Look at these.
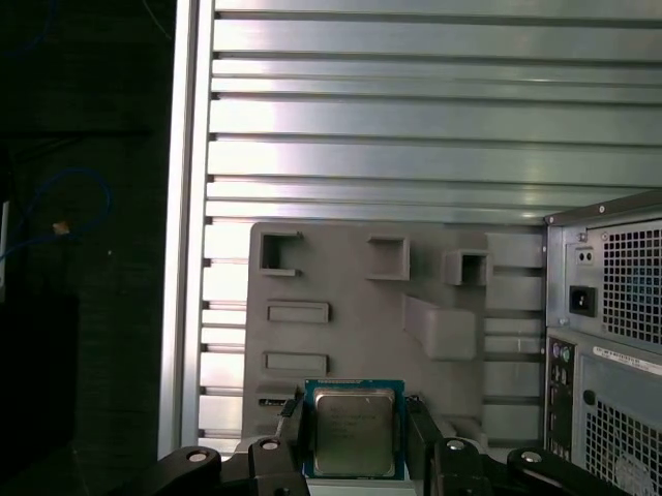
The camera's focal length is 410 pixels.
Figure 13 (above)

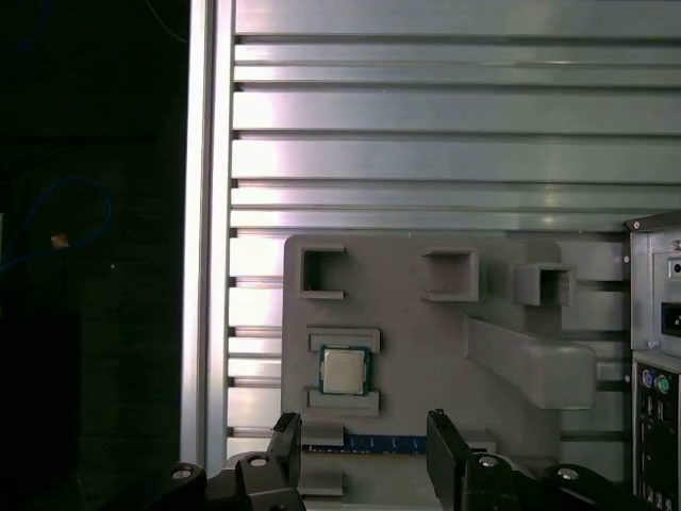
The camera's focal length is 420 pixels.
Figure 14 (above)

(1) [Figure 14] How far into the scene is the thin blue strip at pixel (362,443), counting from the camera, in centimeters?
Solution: 31.3
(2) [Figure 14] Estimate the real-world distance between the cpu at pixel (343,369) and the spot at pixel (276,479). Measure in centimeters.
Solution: 22.4
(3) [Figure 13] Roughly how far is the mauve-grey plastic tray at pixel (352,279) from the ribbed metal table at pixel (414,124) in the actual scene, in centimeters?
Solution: 15.8
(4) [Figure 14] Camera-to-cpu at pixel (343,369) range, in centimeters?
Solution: 31.5
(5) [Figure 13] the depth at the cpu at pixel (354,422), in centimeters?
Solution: 14.8
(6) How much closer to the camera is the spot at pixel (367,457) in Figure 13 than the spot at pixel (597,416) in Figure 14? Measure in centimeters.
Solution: 18.6
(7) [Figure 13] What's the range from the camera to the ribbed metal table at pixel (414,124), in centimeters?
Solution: 38.5
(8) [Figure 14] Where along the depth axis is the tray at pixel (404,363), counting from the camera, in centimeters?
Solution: 32.8
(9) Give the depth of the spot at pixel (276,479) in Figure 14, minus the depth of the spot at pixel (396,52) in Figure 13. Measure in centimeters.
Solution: -29.3
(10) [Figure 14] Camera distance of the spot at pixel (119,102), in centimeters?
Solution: 121.3
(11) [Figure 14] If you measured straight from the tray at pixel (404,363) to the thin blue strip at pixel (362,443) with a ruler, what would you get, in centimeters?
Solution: 6.7
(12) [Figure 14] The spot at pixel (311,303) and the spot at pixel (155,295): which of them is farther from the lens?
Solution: spot at pixel (155,295)
